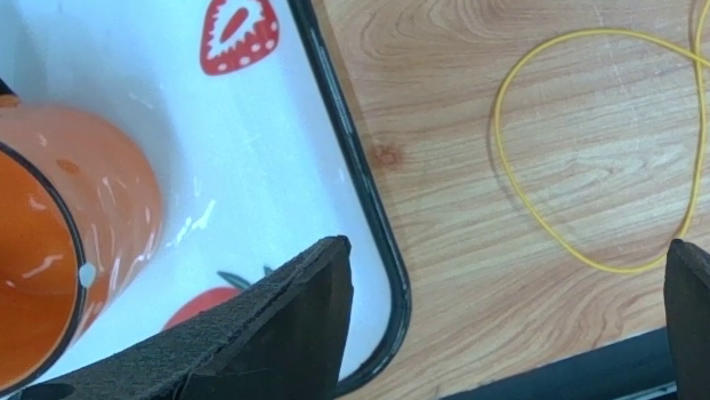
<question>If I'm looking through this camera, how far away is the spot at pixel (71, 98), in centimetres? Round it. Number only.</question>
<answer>32</answer>
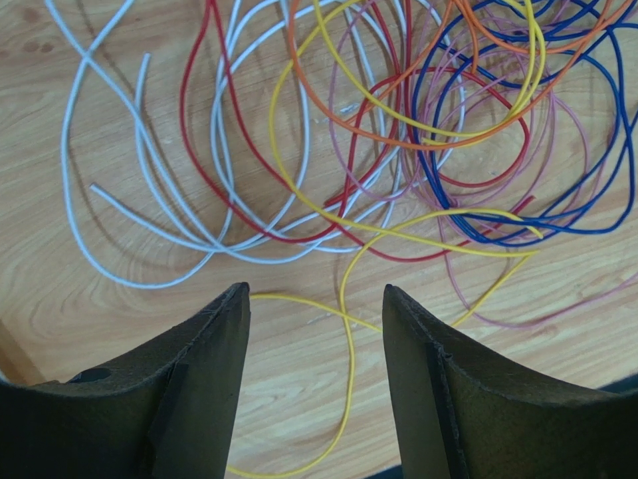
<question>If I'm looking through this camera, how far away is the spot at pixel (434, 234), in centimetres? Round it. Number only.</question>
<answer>22</answer>
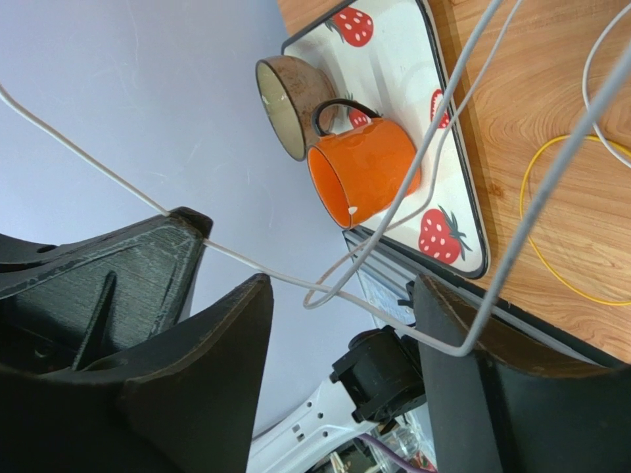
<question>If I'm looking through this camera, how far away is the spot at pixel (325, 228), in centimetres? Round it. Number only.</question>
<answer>74</answer>
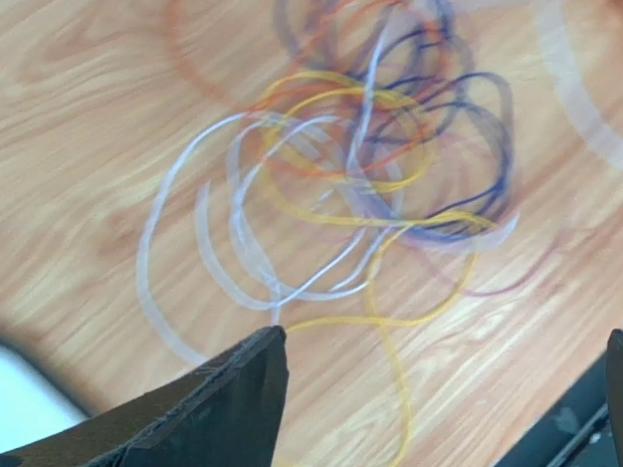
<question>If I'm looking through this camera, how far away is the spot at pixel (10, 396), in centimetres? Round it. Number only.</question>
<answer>40</answer>
